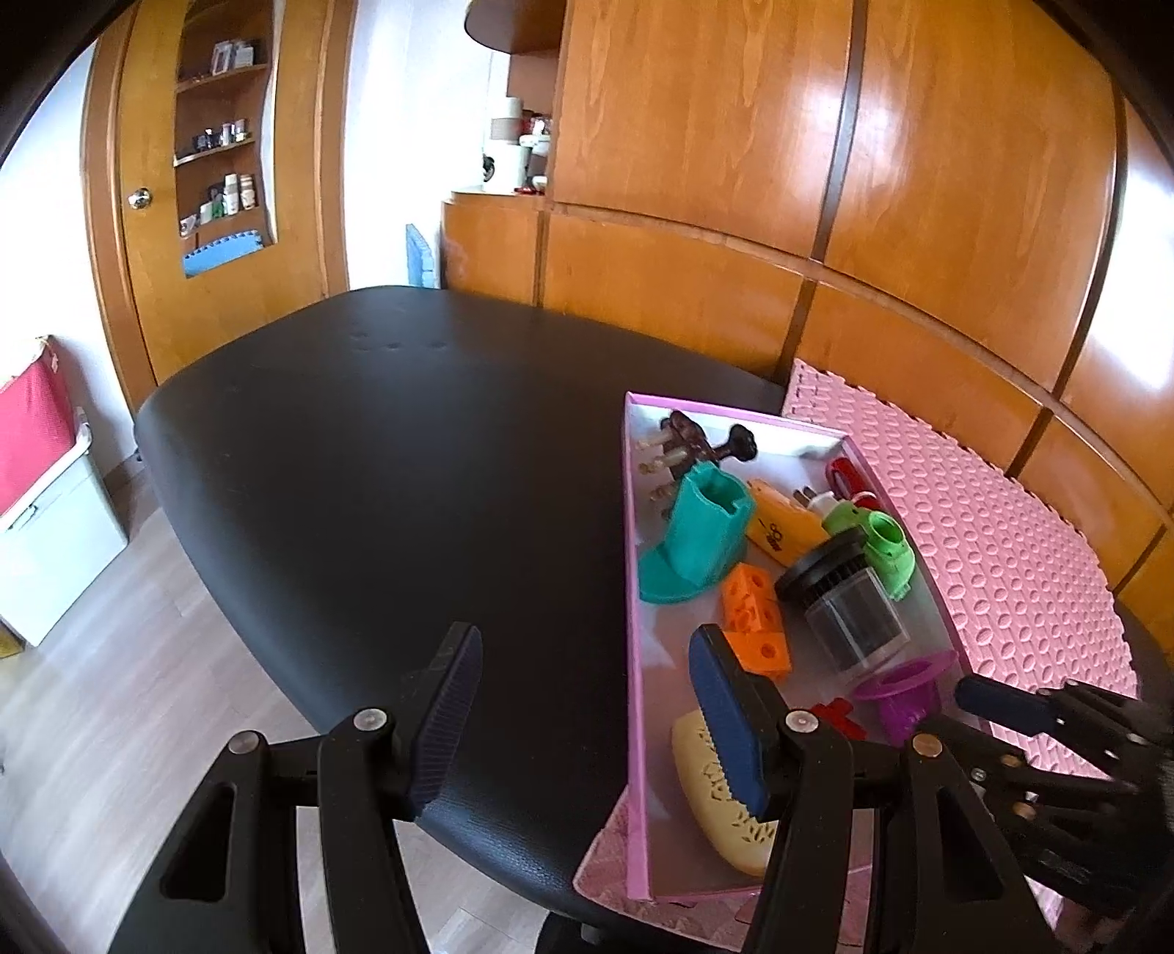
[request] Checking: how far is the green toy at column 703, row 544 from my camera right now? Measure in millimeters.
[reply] 207 mm
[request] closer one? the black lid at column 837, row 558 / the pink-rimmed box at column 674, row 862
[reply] the pink-rimmed box
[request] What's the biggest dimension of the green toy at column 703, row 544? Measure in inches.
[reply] 2.7 in
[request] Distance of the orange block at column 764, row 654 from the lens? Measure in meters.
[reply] 0.181 m
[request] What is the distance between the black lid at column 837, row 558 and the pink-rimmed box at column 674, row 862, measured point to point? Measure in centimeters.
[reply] 15.0 cm
